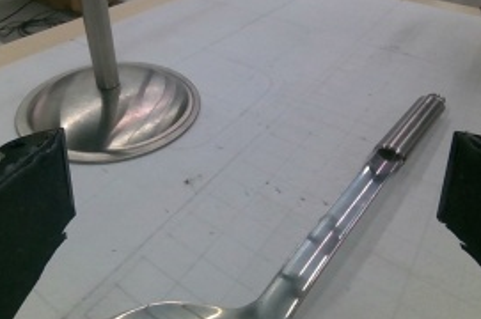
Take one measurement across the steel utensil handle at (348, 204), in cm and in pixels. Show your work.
Actual size ~ 1.7 cm
Opposite edges: (339, 197), (361, 214)
Size in the image = sqrt((361 - 339)**2 + (214 - 197)**2) = 28 px
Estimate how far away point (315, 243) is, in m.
0.219
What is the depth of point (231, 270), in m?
0.204
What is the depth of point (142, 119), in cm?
30.1
